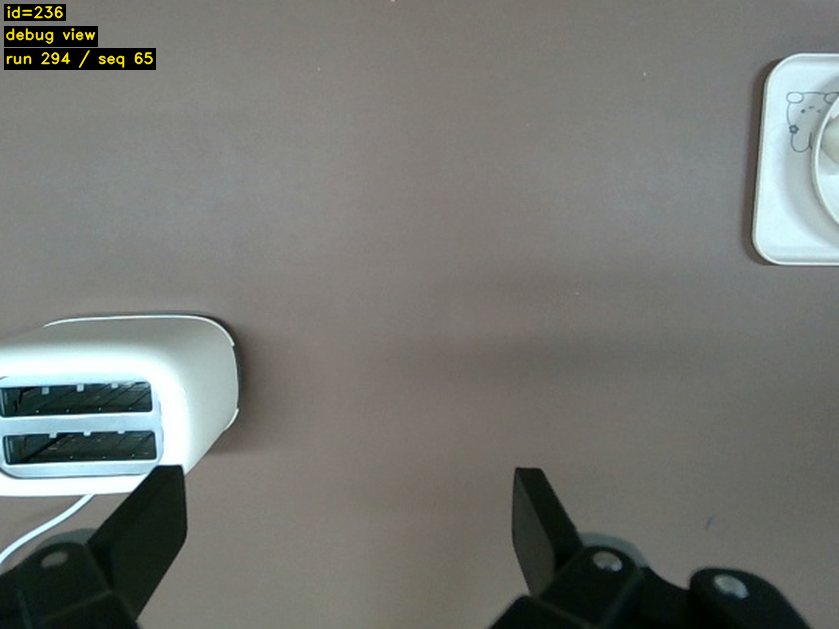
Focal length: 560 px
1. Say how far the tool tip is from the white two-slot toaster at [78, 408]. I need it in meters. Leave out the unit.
0.399
